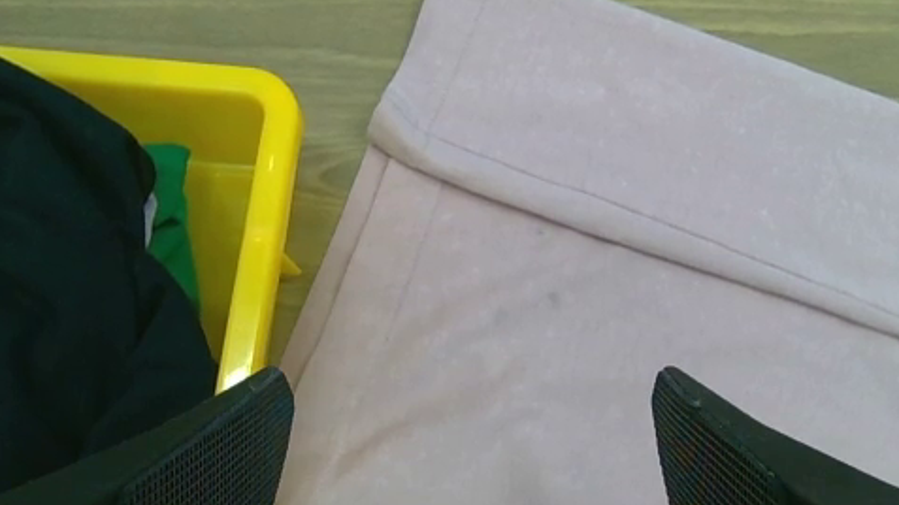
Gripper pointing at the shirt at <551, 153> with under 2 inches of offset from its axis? no
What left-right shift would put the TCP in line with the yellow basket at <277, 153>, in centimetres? left by 7.1 centimetres
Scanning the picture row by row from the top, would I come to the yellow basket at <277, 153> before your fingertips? yes
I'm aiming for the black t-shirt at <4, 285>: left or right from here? left
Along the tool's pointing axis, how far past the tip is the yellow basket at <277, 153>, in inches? 4.8 inches
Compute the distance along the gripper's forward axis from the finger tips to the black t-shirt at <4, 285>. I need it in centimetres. 6.2 centimetres
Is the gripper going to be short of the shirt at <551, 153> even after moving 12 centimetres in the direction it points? yes
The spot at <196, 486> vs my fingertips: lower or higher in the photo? lower
